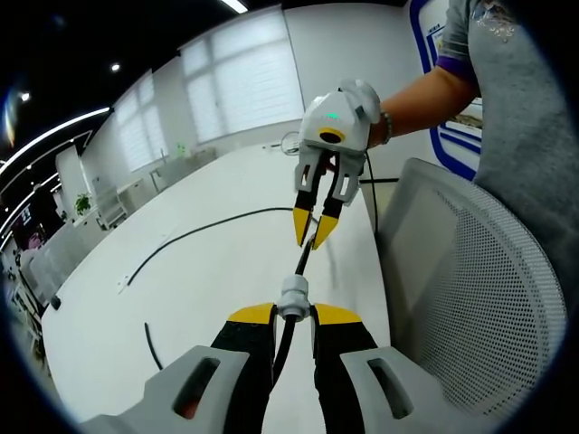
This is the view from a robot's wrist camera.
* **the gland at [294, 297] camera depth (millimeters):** 110
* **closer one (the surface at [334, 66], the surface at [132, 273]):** surface at [132, 273]
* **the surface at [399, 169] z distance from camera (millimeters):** 2259
